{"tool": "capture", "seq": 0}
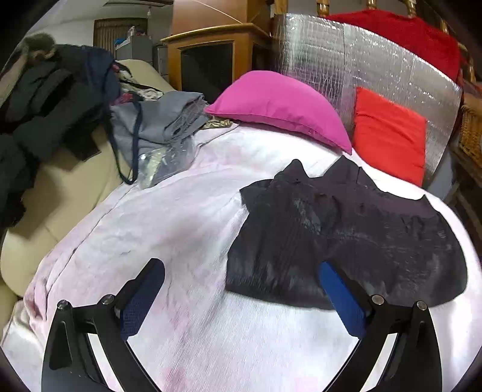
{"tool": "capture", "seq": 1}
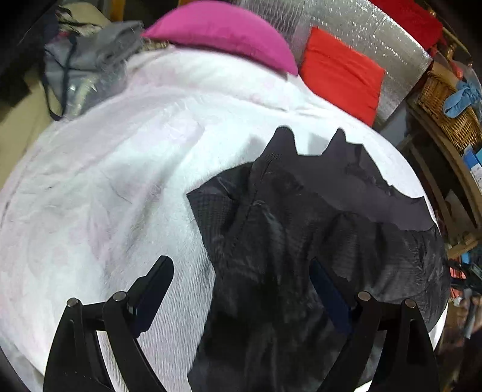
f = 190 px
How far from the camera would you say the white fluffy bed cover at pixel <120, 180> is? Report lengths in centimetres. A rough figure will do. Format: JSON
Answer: {"result_cm": 18}
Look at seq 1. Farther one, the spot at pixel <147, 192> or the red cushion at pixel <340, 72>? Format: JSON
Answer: {"result": "red cushion at pixel <340, 72>"}
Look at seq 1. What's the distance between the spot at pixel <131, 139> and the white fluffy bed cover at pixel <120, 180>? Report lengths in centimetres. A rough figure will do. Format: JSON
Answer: {"result_cm": 8}
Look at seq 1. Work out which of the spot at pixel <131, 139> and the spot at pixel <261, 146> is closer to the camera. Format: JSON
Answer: {"result": "spot at pixel <131, 139>"}
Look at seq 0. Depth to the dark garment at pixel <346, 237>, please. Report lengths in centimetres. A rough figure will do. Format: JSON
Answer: {"result_cm": 22}
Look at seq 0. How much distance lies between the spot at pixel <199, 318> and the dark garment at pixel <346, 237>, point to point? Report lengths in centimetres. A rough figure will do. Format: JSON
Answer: {"result_cm": 22}
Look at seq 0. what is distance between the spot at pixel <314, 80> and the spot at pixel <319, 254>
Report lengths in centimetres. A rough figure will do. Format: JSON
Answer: {"result_cm": 81}
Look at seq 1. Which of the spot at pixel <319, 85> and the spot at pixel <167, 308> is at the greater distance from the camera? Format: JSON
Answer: {"result": "spot at pixel <319, 85>"}
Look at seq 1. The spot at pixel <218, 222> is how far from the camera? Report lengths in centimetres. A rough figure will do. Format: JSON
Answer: {"result_cm": 16}
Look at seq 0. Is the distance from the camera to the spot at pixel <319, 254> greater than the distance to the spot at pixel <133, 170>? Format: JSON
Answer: {"result": false}
